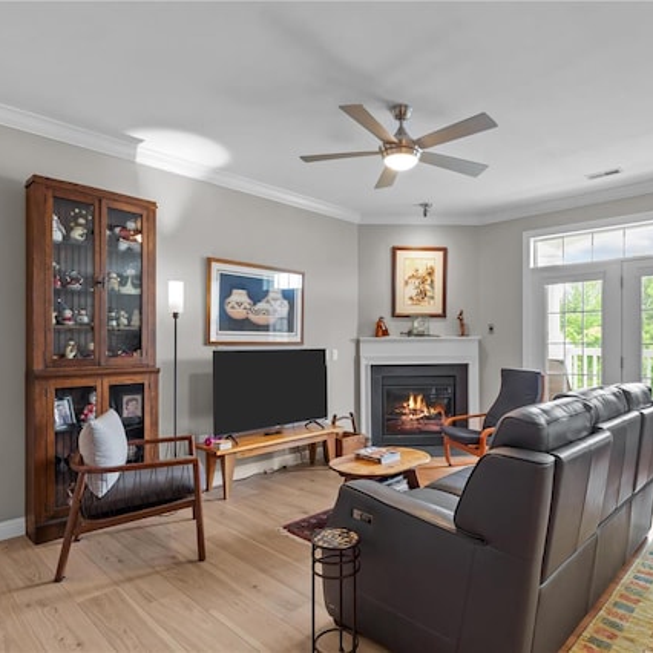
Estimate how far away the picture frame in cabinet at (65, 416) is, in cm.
317.2
